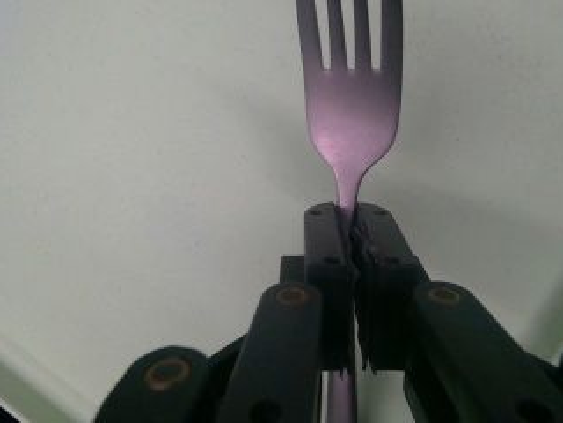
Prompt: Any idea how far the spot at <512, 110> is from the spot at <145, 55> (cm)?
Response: The actual distance between the spot at <512, 110> and the spot at <145, 55> is close to 14.3 centimeters.

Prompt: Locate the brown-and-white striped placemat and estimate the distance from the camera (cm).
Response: I can't spot any brown-and-white striped placemat.

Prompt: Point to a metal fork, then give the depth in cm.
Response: <347, 113>, 9.5 centimeters

